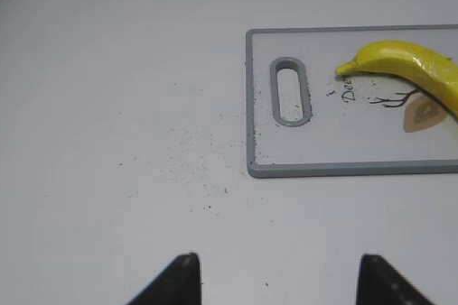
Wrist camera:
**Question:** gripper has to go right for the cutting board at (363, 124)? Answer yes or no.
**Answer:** Yes

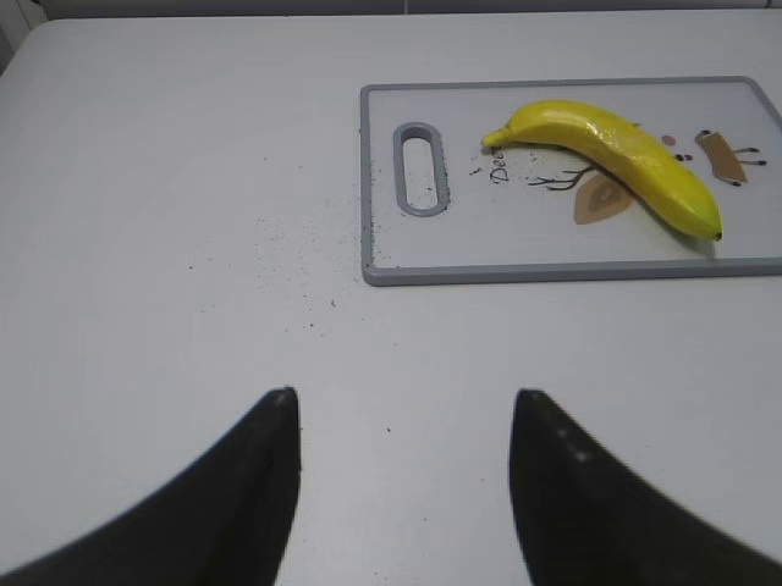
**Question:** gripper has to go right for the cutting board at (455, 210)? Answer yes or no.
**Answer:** Yes

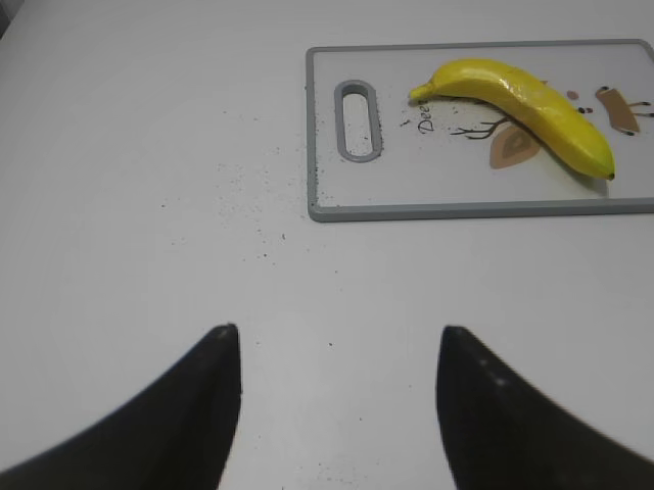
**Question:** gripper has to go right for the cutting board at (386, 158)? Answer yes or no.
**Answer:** Yes

